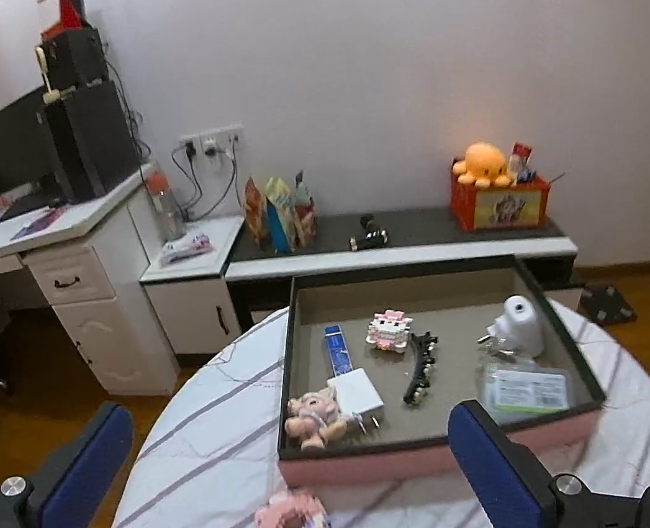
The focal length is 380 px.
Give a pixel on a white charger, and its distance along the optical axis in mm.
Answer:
(356, 394), 333 mm

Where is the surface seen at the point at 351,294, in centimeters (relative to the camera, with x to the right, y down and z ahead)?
(3.2, 3.7, 45.9)

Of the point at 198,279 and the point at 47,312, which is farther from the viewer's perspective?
the point at 47,312

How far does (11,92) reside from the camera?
1.146 meters

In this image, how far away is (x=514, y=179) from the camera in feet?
3.952

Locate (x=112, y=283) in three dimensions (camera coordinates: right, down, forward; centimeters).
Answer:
(-63.5, 5.1, 102.5)

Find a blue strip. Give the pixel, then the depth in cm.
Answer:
(338, 351), 39.2 cm

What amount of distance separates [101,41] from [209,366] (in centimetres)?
127.1

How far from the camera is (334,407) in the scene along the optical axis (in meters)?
0.307

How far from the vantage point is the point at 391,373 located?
14.86 inches

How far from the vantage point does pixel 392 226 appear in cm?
132.3

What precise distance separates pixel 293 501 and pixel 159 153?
1.384 m

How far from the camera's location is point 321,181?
4.573 ft

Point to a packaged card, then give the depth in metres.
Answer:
(526,389), 0.296 metres

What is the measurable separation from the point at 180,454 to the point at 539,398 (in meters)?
0.336

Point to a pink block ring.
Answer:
(295, 523)

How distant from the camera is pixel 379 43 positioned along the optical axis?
113.0cm

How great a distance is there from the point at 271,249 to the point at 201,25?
83.6cm

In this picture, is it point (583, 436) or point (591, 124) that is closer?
point (583, 436)

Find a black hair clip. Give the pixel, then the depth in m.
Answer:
[420,368], 0.361 m

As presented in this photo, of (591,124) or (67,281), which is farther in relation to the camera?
(591,124)

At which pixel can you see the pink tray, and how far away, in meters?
[357,464], 0.263 meters

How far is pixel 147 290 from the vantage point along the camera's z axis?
119.3 cm
